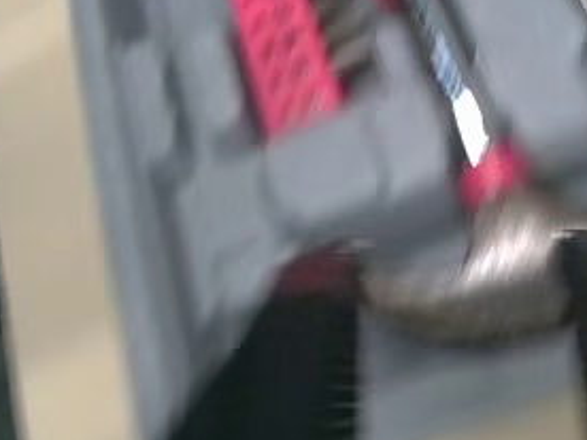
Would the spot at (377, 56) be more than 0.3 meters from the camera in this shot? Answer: no
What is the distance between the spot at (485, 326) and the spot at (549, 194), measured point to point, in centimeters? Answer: 2.6
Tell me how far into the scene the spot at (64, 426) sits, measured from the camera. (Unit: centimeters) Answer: 18.2
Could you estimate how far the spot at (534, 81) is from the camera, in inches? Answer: 6.0
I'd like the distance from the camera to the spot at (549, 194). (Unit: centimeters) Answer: 14.7
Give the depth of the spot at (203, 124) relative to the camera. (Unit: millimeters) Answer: 184
